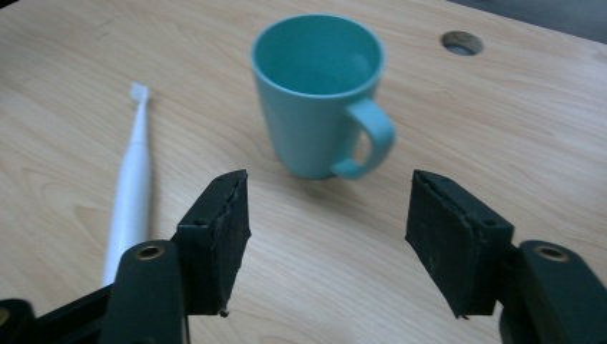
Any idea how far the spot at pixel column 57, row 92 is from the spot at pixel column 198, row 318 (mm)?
288 mm

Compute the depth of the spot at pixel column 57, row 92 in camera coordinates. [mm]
325 mm

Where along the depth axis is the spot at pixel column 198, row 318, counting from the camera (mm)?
203 mm

